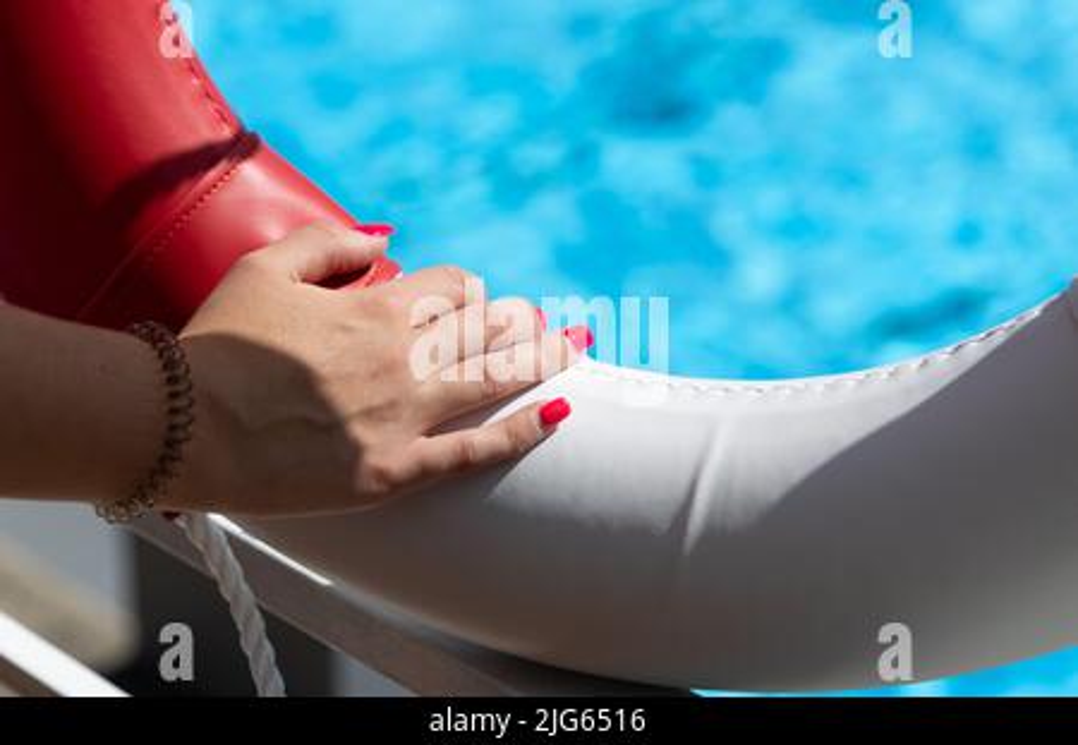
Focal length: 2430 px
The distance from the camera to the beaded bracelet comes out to 0.886 m.
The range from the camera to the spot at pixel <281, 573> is 1.116 m.
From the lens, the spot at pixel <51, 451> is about 0.868 m away.
